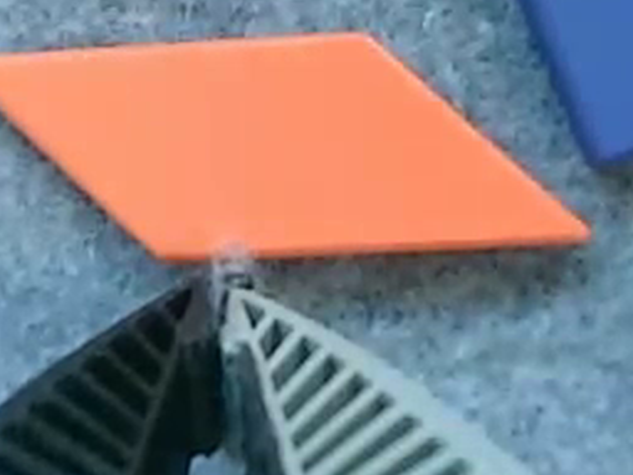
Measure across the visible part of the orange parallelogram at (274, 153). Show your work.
True span ≈ 2.5 cm
Endpoints: (269, 37), (279, 257)
Span in pixels = √((279 − 269)² + (257 − 37)²) = 220 px
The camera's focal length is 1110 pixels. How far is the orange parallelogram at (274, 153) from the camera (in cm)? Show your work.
Distance = focal length × true span ÷ span in pixels = 1110 × 2.5 ÷ 220 = 12.6 cm
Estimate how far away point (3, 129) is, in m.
0.138
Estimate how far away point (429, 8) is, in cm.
13.4
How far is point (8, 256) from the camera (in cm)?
13.7
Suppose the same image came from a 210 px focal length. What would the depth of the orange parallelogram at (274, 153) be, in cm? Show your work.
Distance = focal length × true span ÷ span in pixels = 210 × 2.5 ÷ 220 = 2.4 cm
